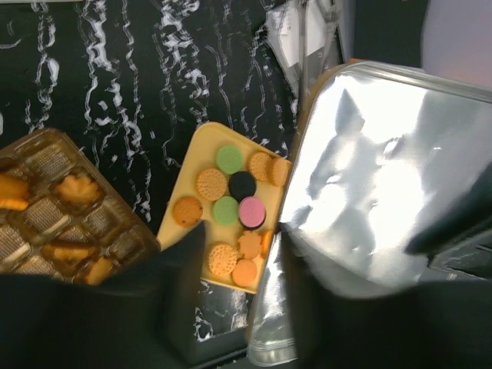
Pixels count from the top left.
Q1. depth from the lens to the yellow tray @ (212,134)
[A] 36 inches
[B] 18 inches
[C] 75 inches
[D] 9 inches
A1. [B]

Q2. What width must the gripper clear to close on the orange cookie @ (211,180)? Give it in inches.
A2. 2 inches

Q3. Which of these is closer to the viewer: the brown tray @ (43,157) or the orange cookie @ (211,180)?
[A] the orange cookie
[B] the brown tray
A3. [B]

